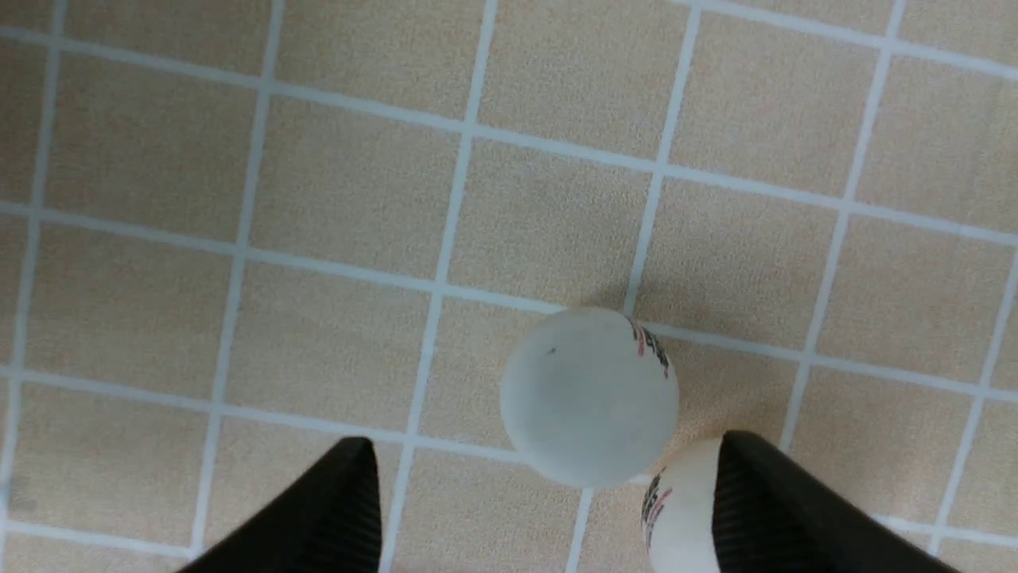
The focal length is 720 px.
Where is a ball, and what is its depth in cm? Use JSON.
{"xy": [588, 391], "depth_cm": 14.5}
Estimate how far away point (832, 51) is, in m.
0.174
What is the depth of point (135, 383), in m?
0.176
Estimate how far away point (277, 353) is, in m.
0.177
